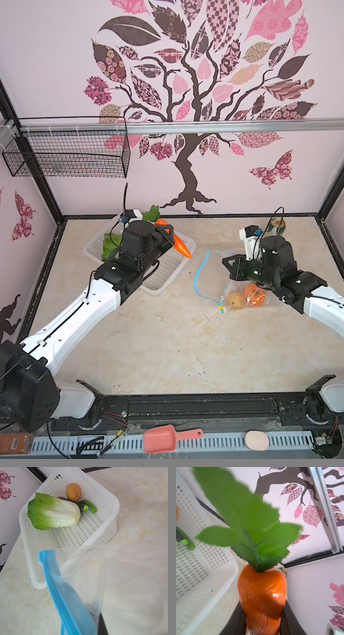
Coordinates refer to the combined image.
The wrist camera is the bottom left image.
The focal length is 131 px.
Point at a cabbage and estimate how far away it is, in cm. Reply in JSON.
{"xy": [52, 512], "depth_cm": 41.2}
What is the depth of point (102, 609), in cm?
29.4
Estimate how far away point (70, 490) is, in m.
0.46
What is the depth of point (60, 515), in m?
0.41
